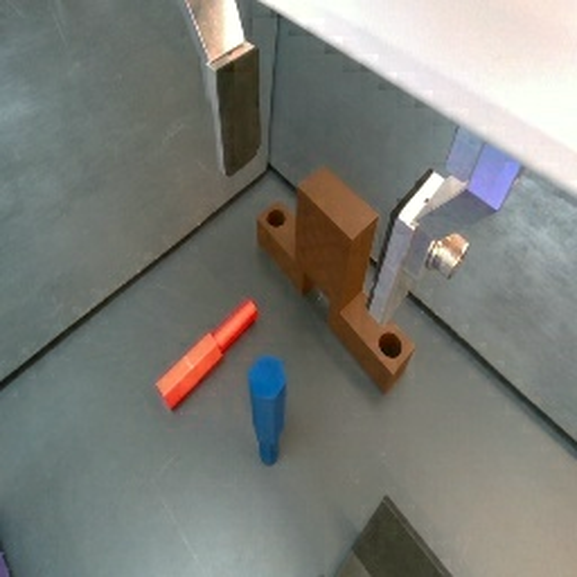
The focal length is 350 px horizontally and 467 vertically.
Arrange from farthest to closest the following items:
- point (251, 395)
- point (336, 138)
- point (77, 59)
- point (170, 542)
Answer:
point (336, 138), point (77, 59), point (170, 542), point (251, 395)

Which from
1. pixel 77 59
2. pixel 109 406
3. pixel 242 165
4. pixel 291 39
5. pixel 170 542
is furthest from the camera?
pixel 291 39

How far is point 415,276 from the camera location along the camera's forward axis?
0.391ft

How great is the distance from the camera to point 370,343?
0.298 meters

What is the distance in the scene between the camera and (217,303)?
13.93 inches

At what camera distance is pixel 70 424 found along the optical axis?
294 mm

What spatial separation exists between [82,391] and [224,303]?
139 mm

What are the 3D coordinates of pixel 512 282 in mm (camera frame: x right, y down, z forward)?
(203, -5, 307)

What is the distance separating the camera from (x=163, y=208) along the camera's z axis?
0.373 metres

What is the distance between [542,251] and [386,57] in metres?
0.301

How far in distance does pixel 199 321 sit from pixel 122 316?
0.076m

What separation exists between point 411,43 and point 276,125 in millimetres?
392

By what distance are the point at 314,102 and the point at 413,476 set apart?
0.313 metres

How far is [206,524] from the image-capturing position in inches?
10.26

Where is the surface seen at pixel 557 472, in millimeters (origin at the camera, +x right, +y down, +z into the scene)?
(221, 109, 280)

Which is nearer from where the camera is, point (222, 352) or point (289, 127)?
point (222, 352)

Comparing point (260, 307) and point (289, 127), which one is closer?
point (260, 307)

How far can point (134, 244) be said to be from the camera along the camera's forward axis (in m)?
0.359

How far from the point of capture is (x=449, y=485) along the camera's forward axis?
0.275 meters

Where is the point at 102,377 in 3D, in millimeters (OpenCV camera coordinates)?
(-161, 58, 314)

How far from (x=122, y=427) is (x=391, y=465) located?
0.222 metres

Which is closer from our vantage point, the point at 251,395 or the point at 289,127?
the point at 251,395

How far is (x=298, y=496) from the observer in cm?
27.0
